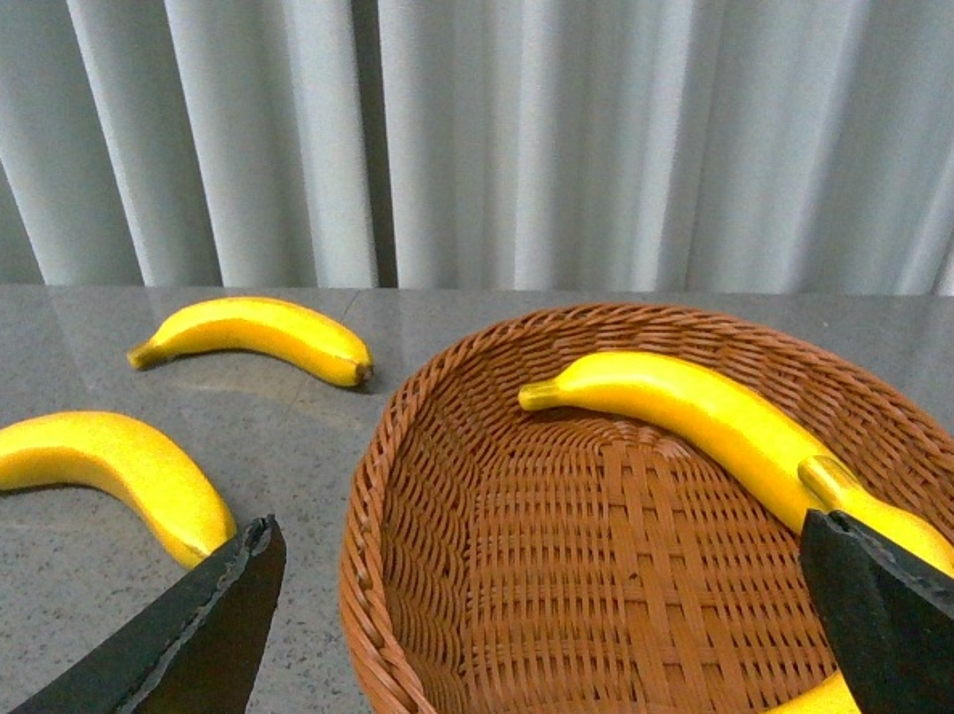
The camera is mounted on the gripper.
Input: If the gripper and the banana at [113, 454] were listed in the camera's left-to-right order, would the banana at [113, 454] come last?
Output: no
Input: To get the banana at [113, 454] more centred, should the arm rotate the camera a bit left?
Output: yes
